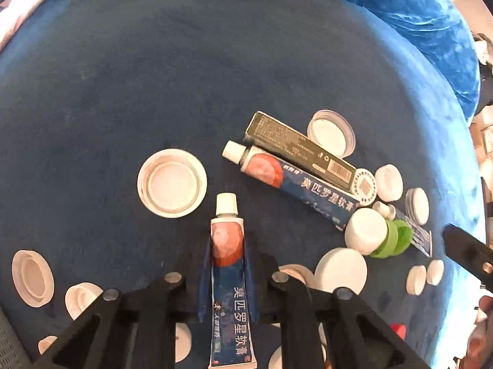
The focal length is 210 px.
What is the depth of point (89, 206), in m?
0.113
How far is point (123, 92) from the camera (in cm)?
13.5
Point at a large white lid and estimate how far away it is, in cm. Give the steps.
Position in the image: (172, 182)
Opposite edges: (147, 208), (197, 158)
Size in pixels = √((197 − 147)² + (208 − 158)²) = 71 px
Real size ≈ 4.1 cm
Depth = focal length × real size ÷ size in pixels = 210 × 4.1 ÷ 71 = 12.1 cm
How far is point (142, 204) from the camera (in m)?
0.119
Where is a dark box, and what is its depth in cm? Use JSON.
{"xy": [298, 150], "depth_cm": 12.7}
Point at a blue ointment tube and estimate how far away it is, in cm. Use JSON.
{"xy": [230, 286], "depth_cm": 9.9}
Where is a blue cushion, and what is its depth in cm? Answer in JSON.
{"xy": [128, 79], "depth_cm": 13.8}
